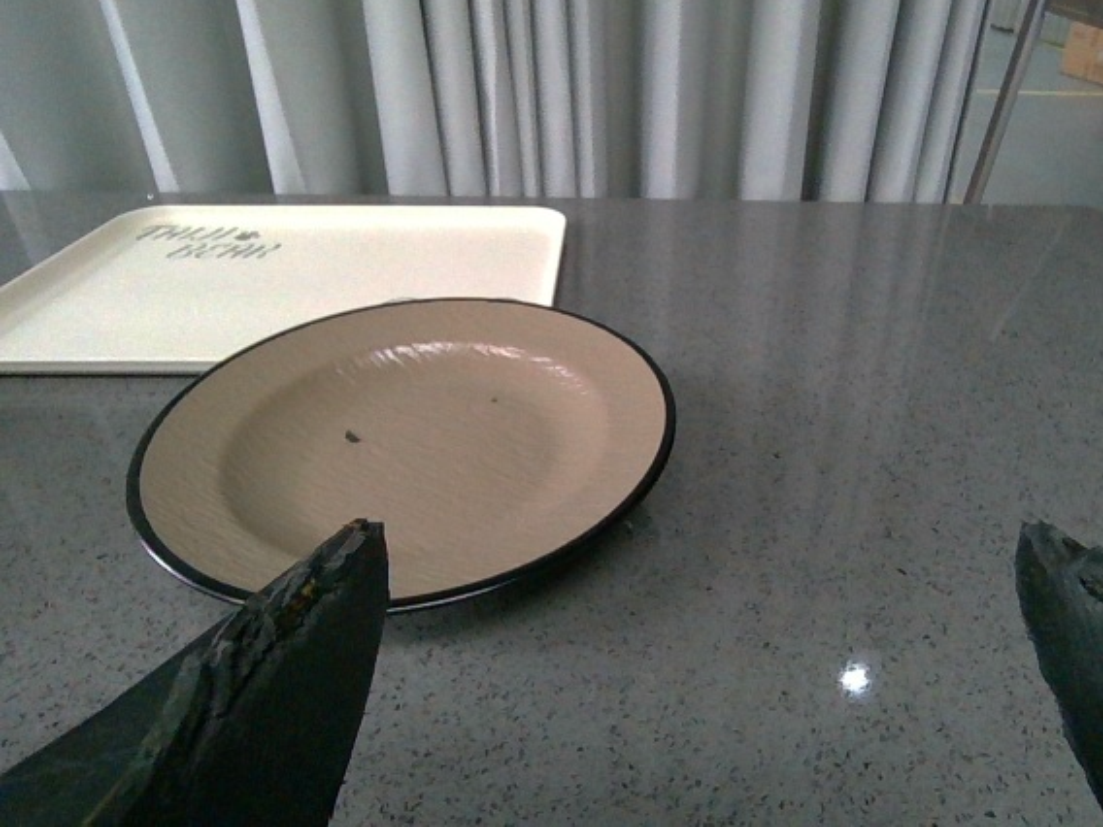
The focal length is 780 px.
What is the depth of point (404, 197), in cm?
73.1
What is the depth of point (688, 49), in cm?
68.0
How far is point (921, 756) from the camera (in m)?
0.25
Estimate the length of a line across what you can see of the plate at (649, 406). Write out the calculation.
Real size ≈ 21.1 cm
Opposite edges: (130, 507), (672, 406)
Apparent size = √((672 - 130)² + (507 - 406)²) = 551 px
